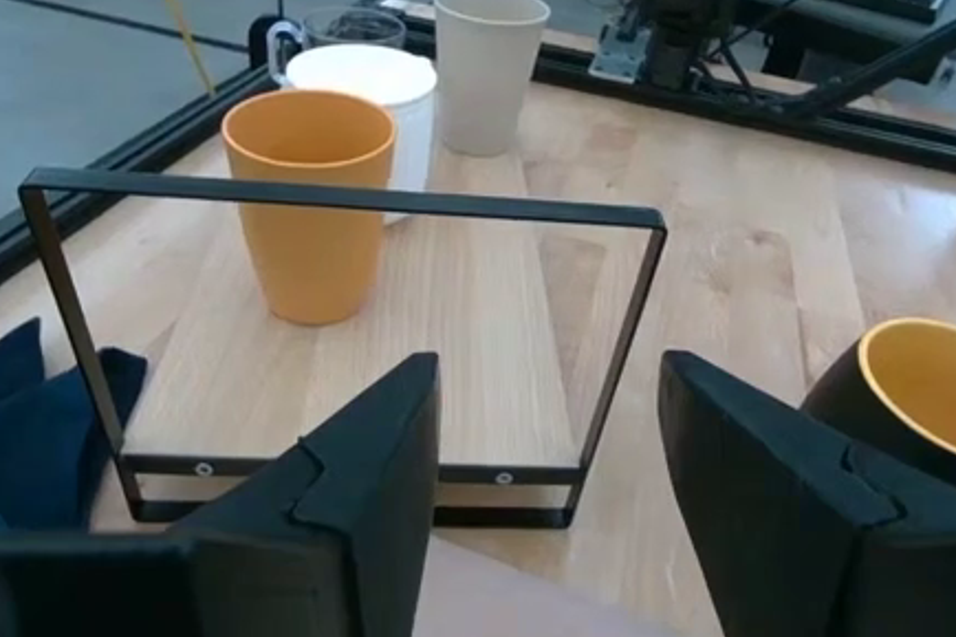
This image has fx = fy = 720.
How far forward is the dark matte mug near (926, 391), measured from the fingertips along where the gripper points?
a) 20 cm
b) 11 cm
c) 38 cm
a
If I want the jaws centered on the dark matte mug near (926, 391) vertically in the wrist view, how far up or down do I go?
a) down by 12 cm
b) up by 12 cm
a
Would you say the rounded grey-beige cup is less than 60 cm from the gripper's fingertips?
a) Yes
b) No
a
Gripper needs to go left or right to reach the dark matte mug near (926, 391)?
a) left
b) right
b
